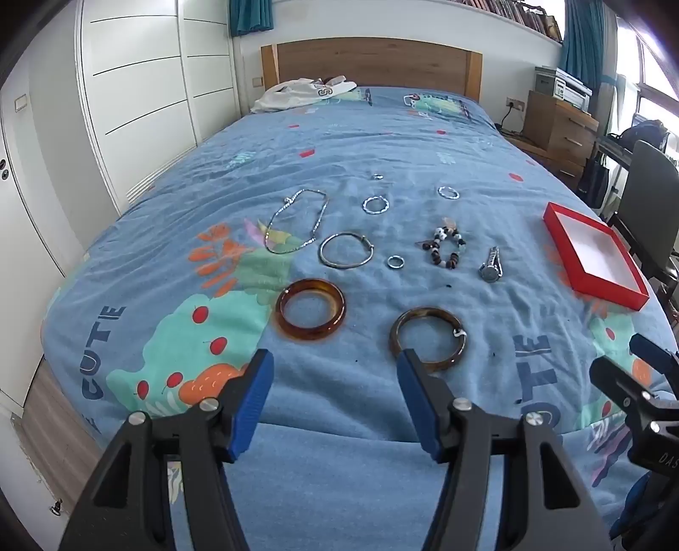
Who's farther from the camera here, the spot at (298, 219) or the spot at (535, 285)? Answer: spot at (298, 219)
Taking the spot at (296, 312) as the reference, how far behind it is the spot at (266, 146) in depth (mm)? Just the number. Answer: 374
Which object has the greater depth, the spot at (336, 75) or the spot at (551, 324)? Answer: spot at (336, 75)
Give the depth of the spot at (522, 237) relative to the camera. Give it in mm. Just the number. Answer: 333
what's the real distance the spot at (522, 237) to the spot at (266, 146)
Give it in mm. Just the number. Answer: 666
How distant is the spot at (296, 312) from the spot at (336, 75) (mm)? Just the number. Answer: 1849
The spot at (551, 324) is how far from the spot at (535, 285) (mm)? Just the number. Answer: 60
